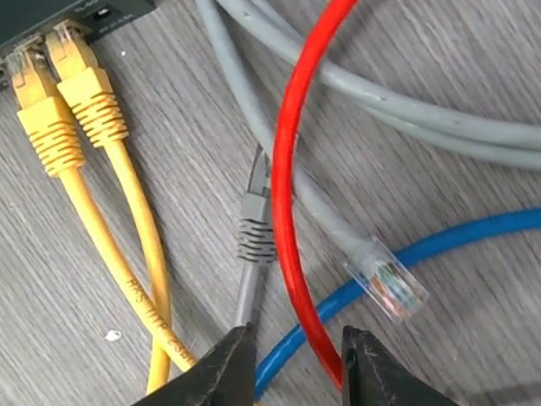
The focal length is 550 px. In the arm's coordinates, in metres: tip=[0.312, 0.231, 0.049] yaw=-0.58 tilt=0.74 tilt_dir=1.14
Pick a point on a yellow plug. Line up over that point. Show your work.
Yellow plug: pixel (47, 121)
Where the gripper would land: (303, 335)
Error right in the picture ≈ -0.081 m
Error up in the picture ≈ 0.061 m
Picture right, in the arm's axes = (cos(yaw), sin(yaw)) = (cos(-0.58), sin(-0.58)) = (0.836, -0.548)
Picture up, in the arm's axes = (-sin(yaw), cos(yaw)) = (0.548, 0.836)
Move = error right × picture right + error up × picture up = -0.081 × (0.836, -0.548) + 0.061 × (0.548, 0.836) = (-0.034, 0.095) m
Target = tip + move = (0.312, 0.231) + (-0.034, 0.095) = (0.278, 0.326) m
Distance to move = √((-0.034)² + 0.095²) = 0.101 m
Lined up before moving (within 0.02 m)? 0.101 ≥ 0.02, so no
